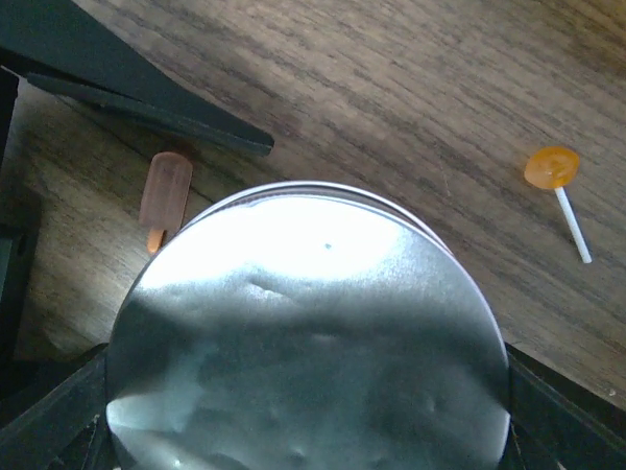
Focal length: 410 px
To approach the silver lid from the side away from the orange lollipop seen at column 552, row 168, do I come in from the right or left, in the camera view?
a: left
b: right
a
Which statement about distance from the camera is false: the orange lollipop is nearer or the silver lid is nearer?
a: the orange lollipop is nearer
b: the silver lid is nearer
a
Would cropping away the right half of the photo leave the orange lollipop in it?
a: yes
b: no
b
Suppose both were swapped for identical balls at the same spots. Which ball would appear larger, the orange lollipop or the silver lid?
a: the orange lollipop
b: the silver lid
b
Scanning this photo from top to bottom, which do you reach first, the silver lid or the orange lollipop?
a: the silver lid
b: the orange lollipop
b
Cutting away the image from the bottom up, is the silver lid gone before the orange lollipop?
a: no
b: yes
b
